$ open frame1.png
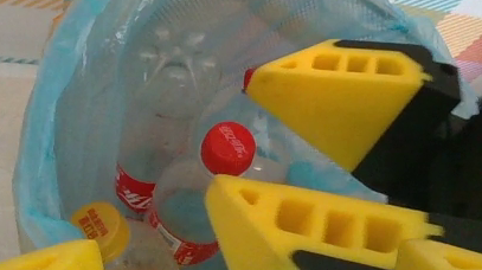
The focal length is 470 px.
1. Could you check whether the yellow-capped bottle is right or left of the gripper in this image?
left
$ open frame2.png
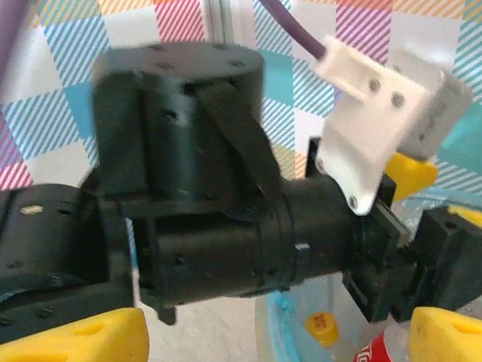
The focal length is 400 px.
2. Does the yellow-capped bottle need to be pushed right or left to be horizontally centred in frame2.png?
left
